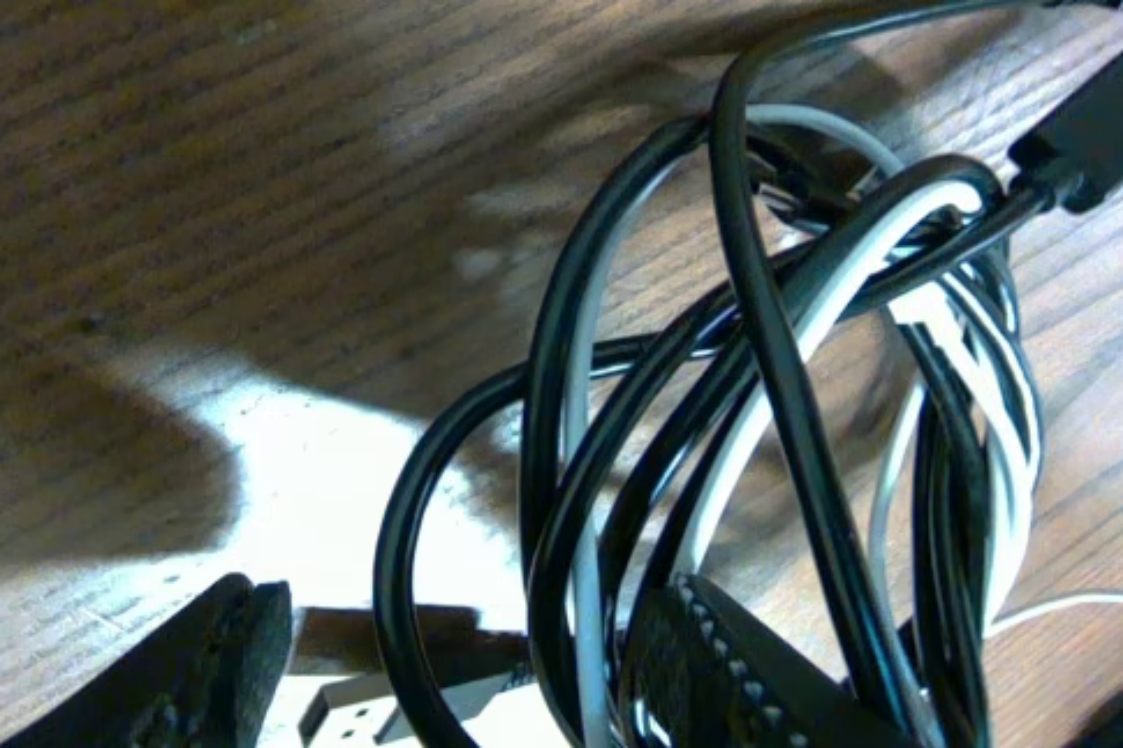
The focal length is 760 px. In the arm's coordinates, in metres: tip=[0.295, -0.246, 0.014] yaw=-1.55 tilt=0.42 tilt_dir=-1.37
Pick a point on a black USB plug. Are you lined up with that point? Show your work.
Black USB plug: at (1103, 133)
Going straight down, the gripper lands at: (396, 513)
Offset right in the picture ≈ 0.103 m
Offset up in the picture ≈ 0.057 m
Picture right, in the arm's axes = (cos(yaw), sin(yaw)) = (cos(-1.55), sin(-1.55)) = (0.021, -1.000)
Picture up, in the arm's axes = (-sin(yaw), cos(yaw)) = (1.000, 0.021)
Move = offset right × picture right + offset up × picture up = 0.103 × (0.021, -1.000) + 0.057 × (1.000, 0.021) = (0.059, -0.102) m
Target = tip + move = (0.295, -0.246) + (0.059, -0.102) = (0.354, -0.348) m
Length of the move = √(0.059² + (-0.102)²) = 0.118 m
Lined up (within 0.02 m)? 0.118 ≥ 0.02, so no
